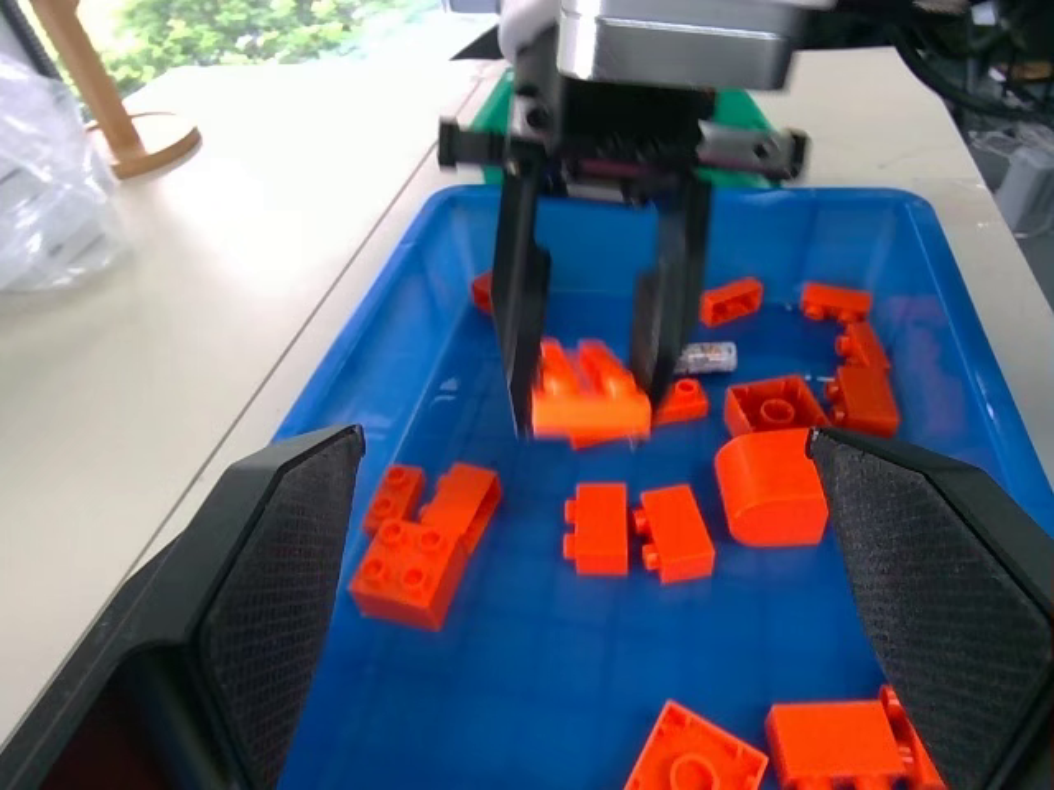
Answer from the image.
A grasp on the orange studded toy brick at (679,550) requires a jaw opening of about 2.0 centimetres.
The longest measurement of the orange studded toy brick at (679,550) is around 3.2 centimetres.
